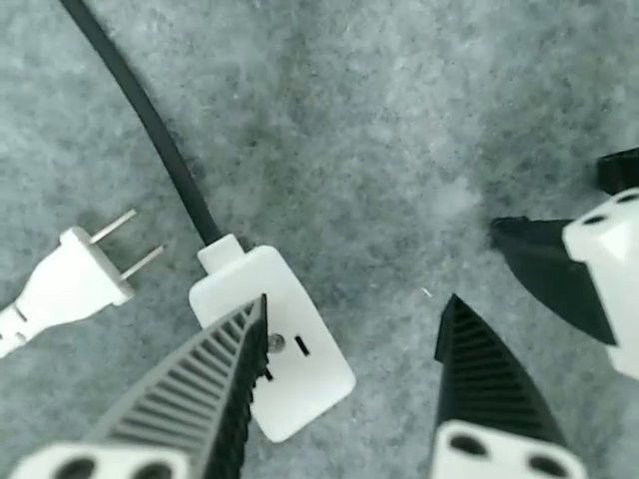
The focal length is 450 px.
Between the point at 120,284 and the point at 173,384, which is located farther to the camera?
the point at 120,284

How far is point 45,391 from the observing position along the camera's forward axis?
0.12 m

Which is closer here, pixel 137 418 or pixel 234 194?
pixel 137 418

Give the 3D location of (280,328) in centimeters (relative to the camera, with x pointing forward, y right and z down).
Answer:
(13.0, -1.1, 2.6)

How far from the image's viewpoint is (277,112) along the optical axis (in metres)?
0.14

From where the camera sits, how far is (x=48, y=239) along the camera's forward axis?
12.5 cm

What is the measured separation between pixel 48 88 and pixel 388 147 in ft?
0.34

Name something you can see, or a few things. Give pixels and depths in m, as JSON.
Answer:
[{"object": "white outlet socket", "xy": [311, 374], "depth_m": 0.132}]

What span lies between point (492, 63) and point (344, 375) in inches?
4.85

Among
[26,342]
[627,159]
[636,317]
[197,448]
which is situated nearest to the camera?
[197,448]

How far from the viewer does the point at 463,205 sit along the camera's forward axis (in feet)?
0.53

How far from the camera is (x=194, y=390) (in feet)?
0.29

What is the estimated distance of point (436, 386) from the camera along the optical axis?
0.16 metres

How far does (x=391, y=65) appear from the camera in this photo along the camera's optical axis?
0.508 feet

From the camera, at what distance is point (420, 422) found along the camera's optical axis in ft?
0.52

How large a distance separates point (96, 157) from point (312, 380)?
8.9cm

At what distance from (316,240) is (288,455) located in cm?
6.9

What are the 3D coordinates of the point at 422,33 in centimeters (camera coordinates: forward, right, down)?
(15.8, 3.7, -7.2)
